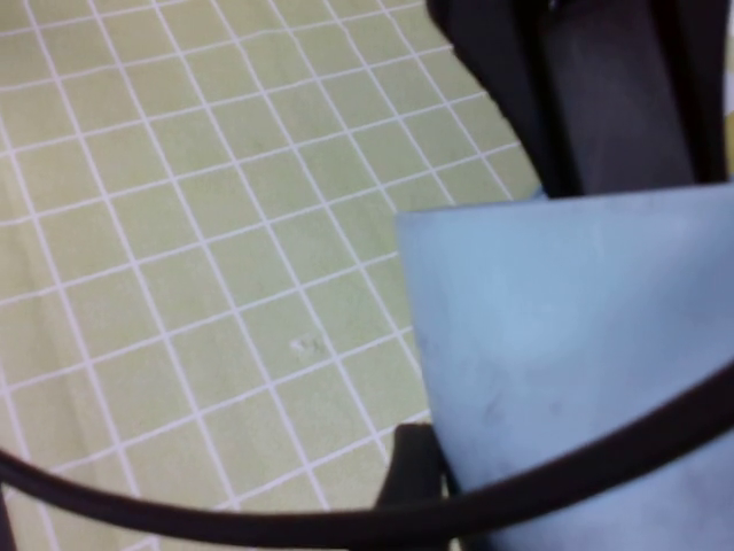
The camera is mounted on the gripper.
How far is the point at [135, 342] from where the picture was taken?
372 mm
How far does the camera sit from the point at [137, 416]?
353 mm
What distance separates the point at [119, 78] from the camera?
460 mm
